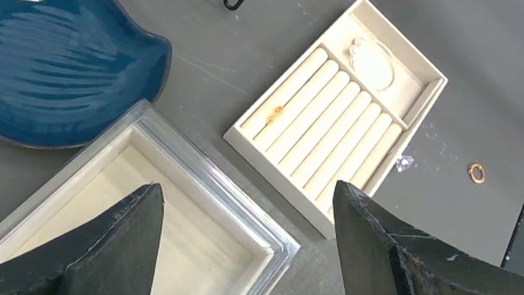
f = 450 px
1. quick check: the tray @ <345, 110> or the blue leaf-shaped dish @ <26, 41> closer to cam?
The blue leaf-shaped dish.
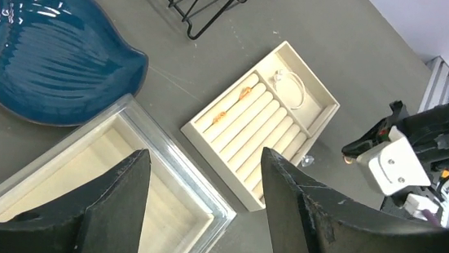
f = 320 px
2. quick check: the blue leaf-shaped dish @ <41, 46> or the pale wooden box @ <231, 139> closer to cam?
The blue leaf-shaped dish.
